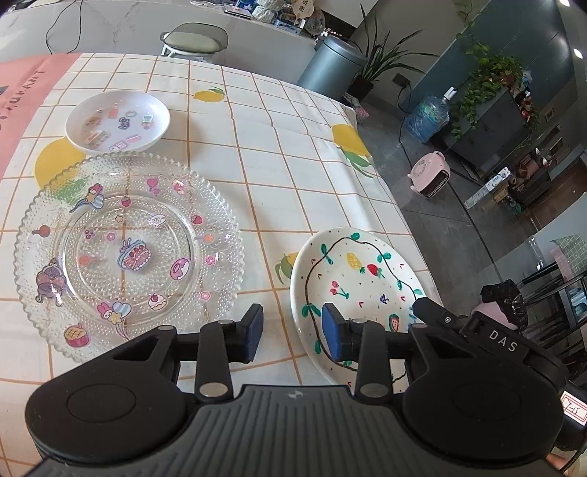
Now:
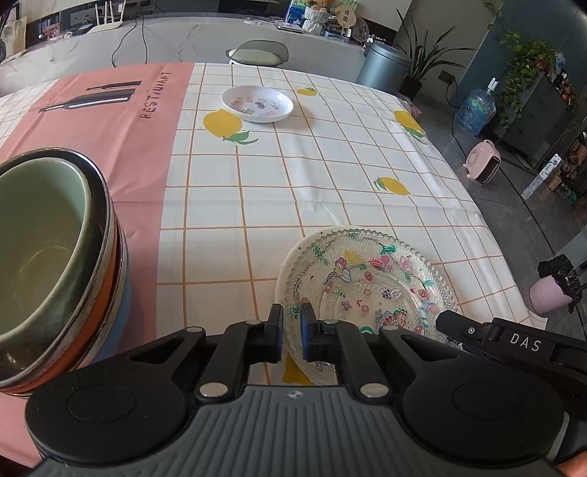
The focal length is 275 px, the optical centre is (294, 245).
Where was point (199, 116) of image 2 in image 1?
[36, 150]
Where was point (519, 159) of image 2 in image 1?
[466, 169]
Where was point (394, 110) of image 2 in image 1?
[333, 123]
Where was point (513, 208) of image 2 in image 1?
[457, 222]
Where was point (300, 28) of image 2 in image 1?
[249, 13]
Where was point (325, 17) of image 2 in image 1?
[279, 5]
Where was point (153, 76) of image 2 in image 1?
[24, 77]
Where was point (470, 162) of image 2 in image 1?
[416, 173]
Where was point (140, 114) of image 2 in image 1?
out of view
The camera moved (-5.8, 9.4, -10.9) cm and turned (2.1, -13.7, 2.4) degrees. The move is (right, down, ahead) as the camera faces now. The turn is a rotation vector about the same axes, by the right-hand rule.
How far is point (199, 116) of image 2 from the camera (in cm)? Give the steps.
Match in image 1: (36, 150)
Lens distortion: too large to triangulate
Estimated depth: about 29.2 cm
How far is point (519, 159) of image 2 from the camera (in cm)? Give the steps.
Match in image 1: (466, 169)
Lens distortion: too large to triangulate
Estimated depth: about 202.4 cm
